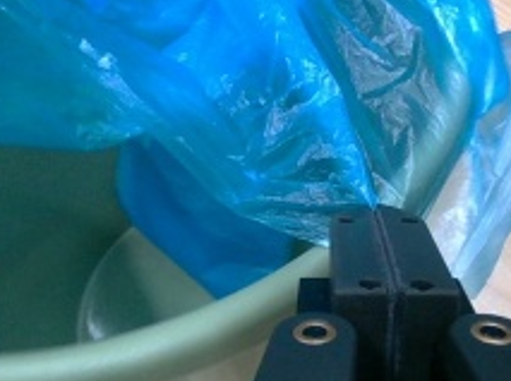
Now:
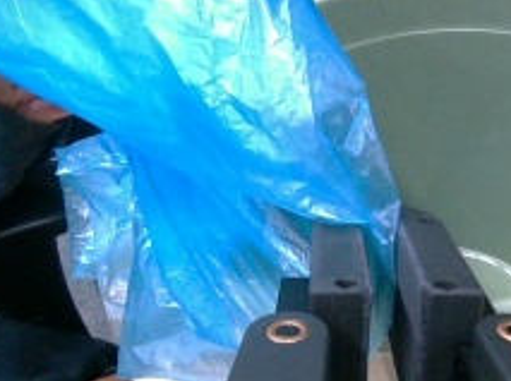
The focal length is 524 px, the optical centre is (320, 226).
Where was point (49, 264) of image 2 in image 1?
out of view
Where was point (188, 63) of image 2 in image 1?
out of view
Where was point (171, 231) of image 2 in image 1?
out of view
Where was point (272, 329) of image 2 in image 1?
on the gripper
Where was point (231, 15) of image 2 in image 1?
out of view
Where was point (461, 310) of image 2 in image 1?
on the gripper
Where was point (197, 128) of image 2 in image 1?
out of view
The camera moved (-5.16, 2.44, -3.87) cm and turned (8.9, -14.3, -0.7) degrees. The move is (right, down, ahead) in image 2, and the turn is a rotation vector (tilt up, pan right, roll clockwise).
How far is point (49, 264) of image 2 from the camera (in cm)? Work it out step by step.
Match in image 1: out of view, so can't triangulate
Depth by eye ≈ 50.5 cm
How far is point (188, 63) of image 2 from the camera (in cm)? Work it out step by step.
Match in image 1: out of view, so can't triangulate
Depth by eye ≈ 10.7 cm
